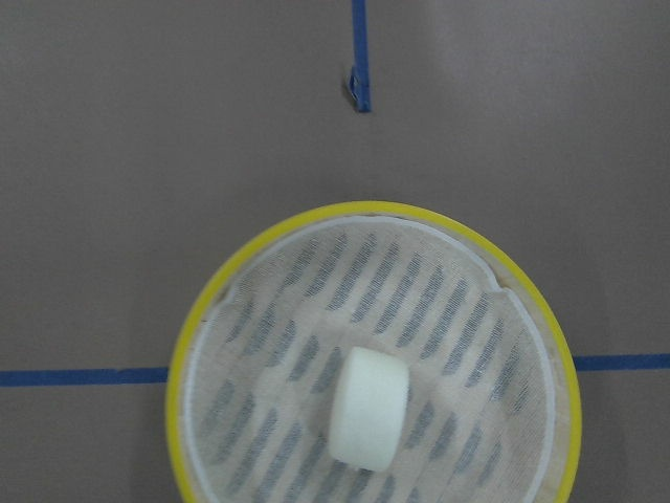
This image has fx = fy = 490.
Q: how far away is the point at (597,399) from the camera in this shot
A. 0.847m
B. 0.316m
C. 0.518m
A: B.
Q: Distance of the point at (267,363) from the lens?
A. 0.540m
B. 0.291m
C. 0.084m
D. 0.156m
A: B.
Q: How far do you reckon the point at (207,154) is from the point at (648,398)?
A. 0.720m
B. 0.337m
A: B.
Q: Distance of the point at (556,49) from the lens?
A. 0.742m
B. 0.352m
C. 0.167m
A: B.
